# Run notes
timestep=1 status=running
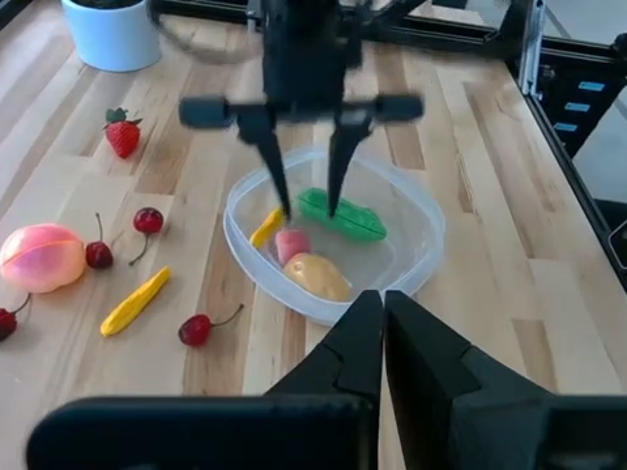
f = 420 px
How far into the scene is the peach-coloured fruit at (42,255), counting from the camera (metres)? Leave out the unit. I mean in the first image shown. 0.326
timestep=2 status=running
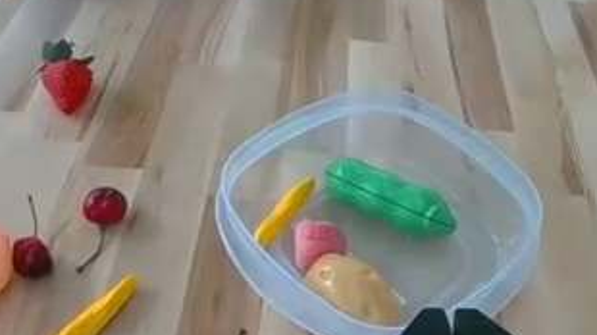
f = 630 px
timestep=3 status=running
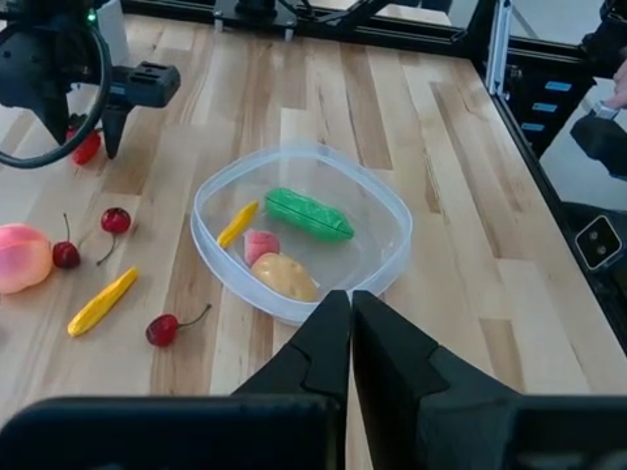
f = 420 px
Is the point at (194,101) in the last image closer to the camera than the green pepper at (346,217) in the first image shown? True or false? False.
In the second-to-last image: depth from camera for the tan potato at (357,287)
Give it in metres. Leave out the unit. 0.343
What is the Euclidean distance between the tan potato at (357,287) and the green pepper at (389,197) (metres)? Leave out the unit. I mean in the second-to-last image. 0.071
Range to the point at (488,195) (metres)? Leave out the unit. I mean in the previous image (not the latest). 0.428
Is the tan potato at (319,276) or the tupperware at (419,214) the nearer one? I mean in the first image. tan potato
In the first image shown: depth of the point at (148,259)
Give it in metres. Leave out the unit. 0.377
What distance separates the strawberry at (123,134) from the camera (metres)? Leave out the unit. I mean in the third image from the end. 0.442
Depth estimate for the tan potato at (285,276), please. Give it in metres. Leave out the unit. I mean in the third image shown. 0.349
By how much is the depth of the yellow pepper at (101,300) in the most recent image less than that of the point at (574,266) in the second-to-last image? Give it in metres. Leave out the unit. 0.059
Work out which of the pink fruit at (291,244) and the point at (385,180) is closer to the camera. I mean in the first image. pink fruit at (291,244)
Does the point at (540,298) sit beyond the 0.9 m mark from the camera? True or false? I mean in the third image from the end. False.
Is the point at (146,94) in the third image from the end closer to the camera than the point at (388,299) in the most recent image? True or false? False.
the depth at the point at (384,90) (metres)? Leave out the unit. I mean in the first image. 0.589
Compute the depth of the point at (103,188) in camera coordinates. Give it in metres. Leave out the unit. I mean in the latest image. 0.414
